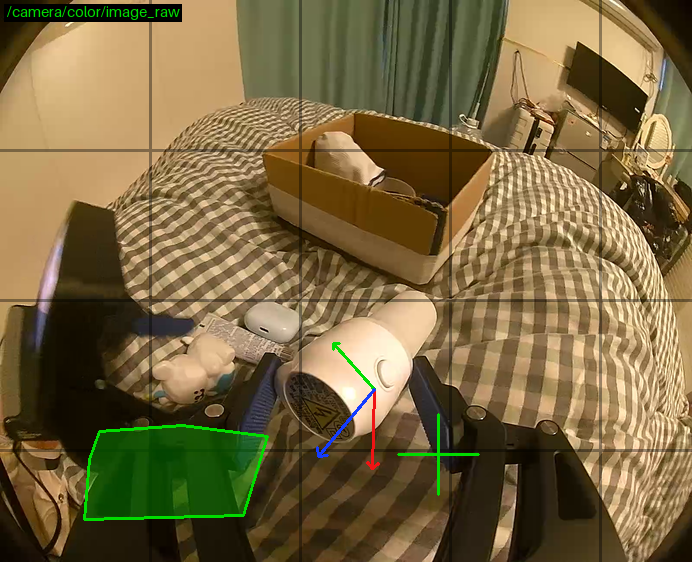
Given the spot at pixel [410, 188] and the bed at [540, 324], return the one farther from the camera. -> the spot at pixel [410, 188]
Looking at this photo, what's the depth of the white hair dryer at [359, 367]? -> 3.4 inches
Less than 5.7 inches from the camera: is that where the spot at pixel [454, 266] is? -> no
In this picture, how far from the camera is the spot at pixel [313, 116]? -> 23.1 inches
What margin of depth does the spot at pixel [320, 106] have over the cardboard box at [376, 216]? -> 15.9 inches
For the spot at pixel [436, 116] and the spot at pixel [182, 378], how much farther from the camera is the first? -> 68.6 inches
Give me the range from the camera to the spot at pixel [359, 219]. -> 9.8 inches
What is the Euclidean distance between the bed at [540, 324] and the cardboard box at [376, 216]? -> 6.5 inches
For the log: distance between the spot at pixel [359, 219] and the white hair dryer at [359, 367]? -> 7.4 inches
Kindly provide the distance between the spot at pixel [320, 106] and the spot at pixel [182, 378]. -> 29.9 inches
